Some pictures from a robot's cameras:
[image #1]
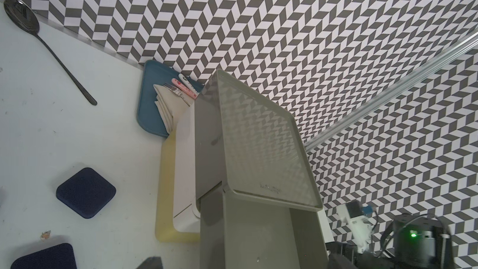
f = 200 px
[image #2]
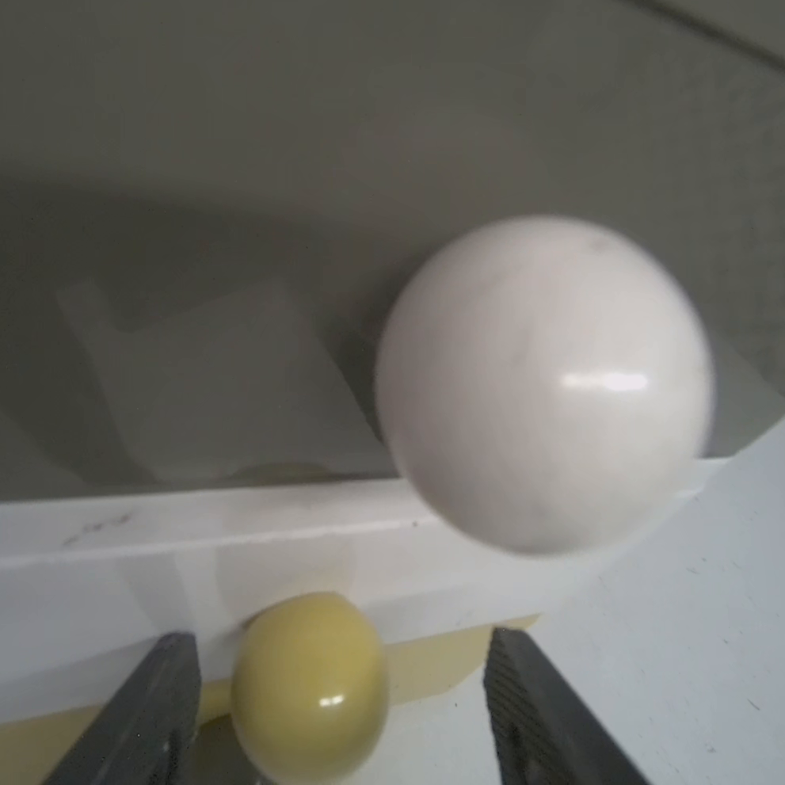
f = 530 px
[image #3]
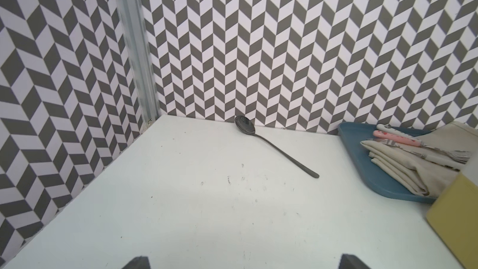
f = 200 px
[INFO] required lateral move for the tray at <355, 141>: right
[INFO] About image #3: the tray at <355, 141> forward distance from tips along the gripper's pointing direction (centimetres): 29.9
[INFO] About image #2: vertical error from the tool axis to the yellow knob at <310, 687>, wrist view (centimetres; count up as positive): -0.4
